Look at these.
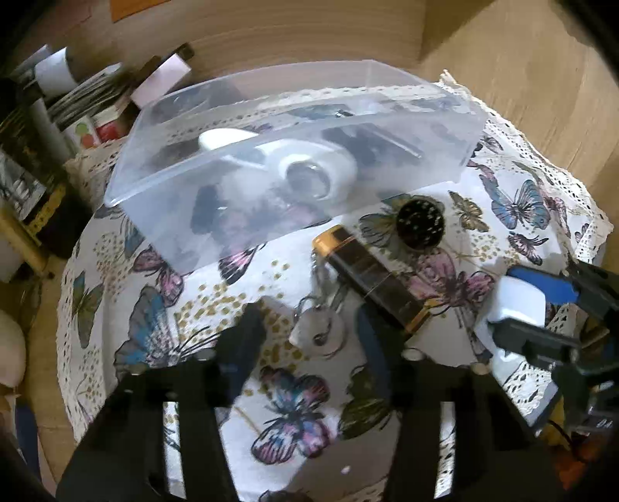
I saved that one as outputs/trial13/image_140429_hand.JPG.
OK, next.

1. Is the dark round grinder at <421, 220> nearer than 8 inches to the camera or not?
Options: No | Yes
Yes
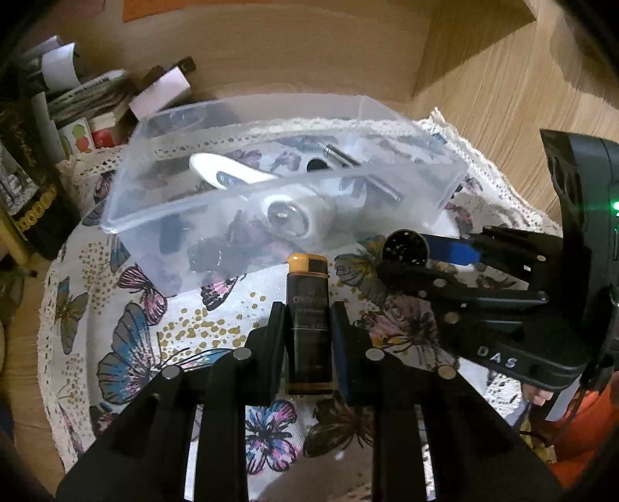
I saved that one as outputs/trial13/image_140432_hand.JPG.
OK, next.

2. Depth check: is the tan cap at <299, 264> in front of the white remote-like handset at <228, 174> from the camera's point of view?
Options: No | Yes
Yes
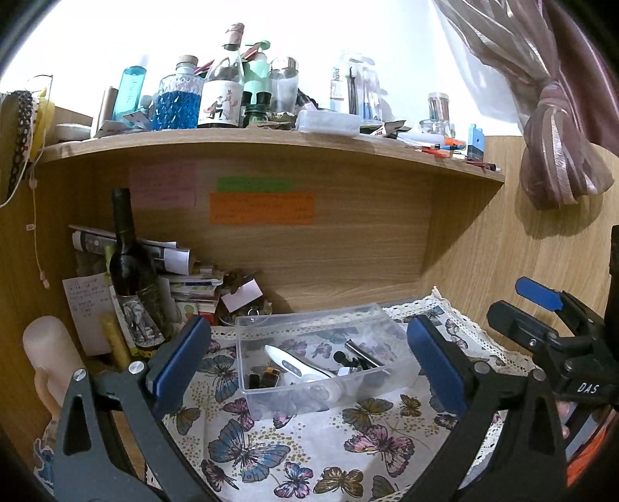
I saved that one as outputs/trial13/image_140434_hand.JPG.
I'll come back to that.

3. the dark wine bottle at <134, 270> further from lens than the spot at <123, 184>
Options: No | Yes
No
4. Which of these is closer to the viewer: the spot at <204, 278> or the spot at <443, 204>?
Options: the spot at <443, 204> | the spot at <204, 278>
the spot at <204, 278>
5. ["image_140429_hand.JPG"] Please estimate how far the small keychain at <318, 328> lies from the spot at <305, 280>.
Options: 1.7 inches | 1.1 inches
1.1 inches
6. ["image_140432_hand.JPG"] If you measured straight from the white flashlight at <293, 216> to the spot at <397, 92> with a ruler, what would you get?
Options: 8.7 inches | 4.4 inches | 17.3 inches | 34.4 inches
17.3 inches
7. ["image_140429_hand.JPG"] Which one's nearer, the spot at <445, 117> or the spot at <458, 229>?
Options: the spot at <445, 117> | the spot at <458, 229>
the spot at <445, 117>
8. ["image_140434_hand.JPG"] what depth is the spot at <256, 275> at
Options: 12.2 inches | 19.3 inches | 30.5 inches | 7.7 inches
19.3 inches
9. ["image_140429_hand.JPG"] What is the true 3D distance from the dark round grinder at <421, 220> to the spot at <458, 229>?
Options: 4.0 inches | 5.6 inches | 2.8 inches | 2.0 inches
2.0 inches
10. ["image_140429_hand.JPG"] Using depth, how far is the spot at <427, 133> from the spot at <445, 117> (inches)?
0.7 inches
